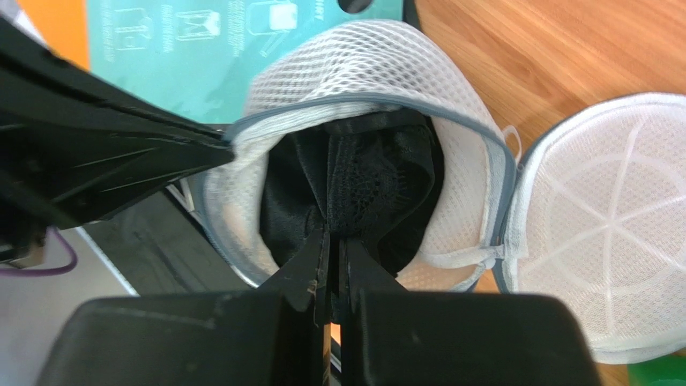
In this picture, how far from the camera is pixel x=554, y=236? Tell me briefly. -> About 9.6in from the camera.
In this picture, how far from the camera is pixel x=624, y=96? Tell me briefly. -> About 8.7in from the camera.
In this picture, how far from the camera is the black garment located at x=362, y=185? Tell me briefly. -> About 5.6in from the camera.
In this picture, how far from the camera is pixel x=245, y=143? Tell me briefly. -> About 7.0in from the camera.
In this picture, how far from the camera is pixel x=546, y=68? Tell me briefly. -> About 9.2in from the camera.
In this picture, how far from the camera is pixel x=418, y=261? Tell me briefly. -> About 7.6in from the camera.
